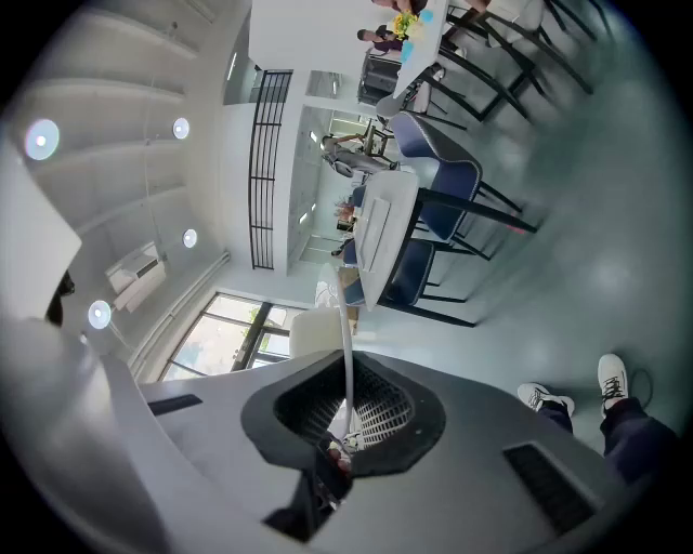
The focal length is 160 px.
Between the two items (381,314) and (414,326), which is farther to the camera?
(381,314)

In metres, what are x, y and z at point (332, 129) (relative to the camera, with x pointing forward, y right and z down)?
(4.422, -0.569, -4.767)

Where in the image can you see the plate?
[344,326]

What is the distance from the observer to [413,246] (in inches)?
39.60

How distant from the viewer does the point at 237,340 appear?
3.695m

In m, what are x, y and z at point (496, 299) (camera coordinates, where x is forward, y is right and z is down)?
(0.730, 0.818, 0.151)

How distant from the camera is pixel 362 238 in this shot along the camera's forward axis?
3.988 feet

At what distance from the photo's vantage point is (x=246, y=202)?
168.71 inches

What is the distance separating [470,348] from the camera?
83.2 centimetres

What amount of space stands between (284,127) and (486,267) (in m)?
5.034

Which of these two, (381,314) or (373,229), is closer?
(373,229)

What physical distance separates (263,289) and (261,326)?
125.6cm

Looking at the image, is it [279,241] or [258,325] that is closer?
[258,325]

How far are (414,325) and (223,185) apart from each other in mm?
5919

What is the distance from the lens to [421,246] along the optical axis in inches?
36.77

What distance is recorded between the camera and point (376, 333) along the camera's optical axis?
8.810 feet

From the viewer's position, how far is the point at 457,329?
3.270 feet

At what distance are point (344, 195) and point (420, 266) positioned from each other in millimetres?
6488
